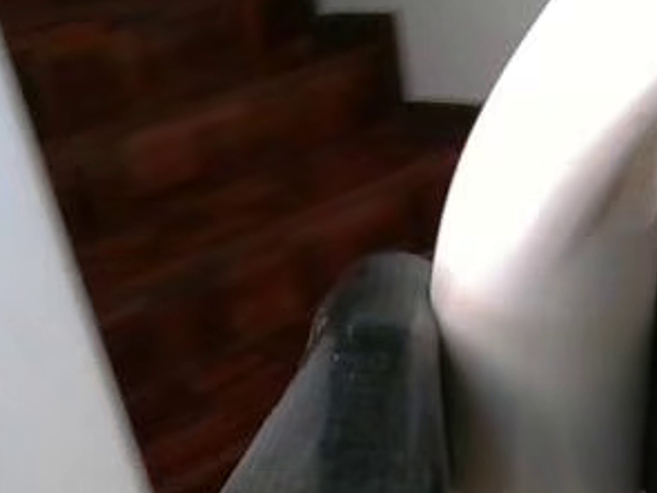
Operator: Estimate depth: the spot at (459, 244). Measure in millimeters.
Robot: About 76 millimeters.
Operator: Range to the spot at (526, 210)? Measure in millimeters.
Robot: About 68 millimeters.
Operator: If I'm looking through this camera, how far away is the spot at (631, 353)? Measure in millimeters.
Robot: About 74 millimeters.
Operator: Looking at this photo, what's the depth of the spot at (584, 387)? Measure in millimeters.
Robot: About 74 millimeters.
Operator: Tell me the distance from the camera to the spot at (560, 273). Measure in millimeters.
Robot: About 69 millimeters.
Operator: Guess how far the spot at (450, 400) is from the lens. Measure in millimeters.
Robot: About 81 millimeters.
